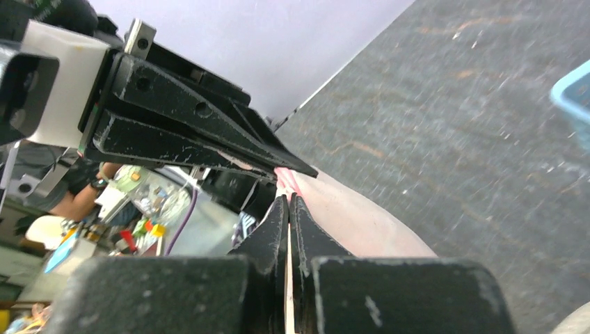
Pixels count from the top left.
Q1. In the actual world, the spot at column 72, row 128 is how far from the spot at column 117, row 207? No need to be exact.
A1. approx. 1284 mm

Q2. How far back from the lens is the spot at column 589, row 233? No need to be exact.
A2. approx. 258 mm

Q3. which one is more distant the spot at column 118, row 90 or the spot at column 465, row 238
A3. the spot at column 465, row 238

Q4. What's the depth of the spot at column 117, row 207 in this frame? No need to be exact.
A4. approx. 1262 mm

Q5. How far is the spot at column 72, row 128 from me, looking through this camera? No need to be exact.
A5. approx. 158 mm

